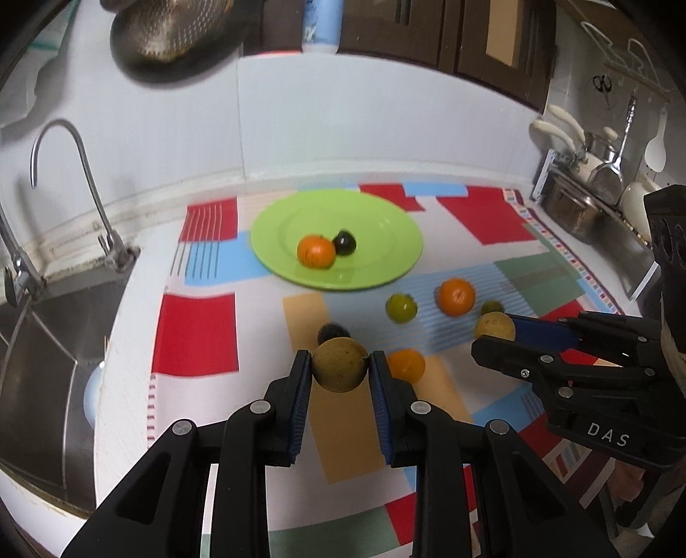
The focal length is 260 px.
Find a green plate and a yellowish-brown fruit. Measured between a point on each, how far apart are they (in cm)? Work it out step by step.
Green plate: pixel (386, 235), depth ≈ 34.2 cm
Yellowish-brown fruit: pixel (339, 365), depth ≈ 10.7 cm
Gap across the image ≈ 12.2 cm
Depth gap = 34.2 - 10.7 = 23.5 cm
Total distance = √(gap across the image² + depth gap²) = √(12.2² + 23.5²) = 26.5 cm
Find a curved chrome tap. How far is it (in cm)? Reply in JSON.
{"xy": [120, 256], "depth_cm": 29.4}
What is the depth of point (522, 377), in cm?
10.3
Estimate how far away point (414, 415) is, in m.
0.073
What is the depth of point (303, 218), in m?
0.359
